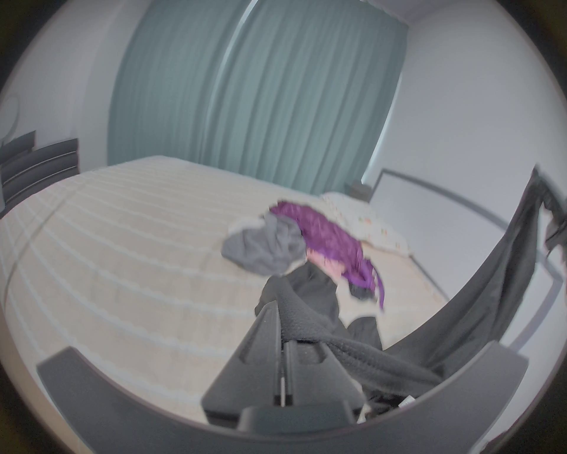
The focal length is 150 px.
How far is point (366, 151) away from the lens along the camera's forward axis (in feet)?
4.599

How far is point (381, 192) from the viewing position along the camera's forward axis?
1115mm

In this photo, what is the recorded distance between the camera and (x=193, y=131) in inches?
48.69

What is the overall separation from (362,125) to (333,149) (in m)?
0.404

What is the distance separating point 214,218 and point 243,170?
1.107m

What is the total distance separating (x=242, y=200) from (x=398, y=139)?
1401mm

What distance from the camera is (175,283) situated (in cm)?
26.0

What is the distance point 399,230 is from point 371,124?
1.149m

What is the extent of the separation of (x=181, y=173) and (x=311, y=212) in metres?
0.826

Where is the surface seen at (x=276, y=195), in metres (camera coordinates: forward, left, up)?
(0.980, 0.045, 0.205)

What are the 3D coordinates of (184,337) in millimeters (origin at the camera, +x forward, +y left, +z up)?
(187, 159, -179)

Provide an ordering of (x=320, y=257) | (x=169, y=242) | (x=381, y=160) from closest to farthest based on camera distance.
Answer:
1. (x=169, y=242)
2. (x=320, y=257)
3. (x=381, y=160)

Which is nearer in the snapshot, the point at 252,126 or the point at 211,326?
the point at 211,326

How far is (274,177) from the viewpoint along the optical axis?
150.0cm

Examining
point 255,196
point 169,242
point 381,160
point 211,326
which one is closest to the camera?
point 211,326

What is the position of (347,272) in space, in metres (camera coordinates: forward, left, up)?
(0.455, -0.205, -0.145)

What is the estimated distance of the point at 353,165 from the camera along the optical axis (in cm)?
149.0

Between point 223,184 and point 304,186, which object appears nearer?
point 223,184

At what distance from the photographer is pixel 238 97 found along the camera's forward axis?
1.113 meters

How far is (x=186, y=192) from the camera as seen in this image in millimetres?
609

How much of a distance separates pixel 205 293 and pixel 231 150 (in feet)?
4.737

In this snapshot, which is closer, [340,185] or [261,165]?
[261,165]

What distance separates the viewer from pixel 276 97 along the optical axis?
1131 mm
